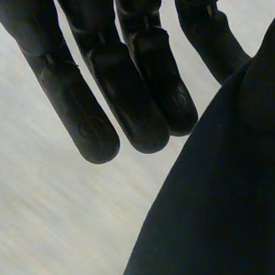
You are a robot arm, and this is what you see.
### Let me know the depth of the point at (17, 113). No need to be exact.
The depth is 56 centimeters.

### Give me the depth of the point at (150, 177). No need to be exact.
The camera is 59 centimeters from the point at (150, 177).

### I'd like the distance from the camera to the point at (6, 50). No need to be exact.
Its depth is about 56 centimeters.

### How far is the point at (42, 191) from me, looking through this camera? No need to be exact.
I'd say 56 centimeters.

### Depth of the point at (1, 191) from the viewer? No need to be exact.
It's about 55 centimeters away.

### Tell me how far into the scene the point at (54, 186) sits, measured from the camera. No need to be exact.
Somewhere near 56 centimeters.

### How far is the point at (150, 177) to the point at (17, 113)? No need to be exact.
Close to 24 centimeters.

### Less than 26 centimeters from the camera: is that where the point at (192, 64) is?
No.

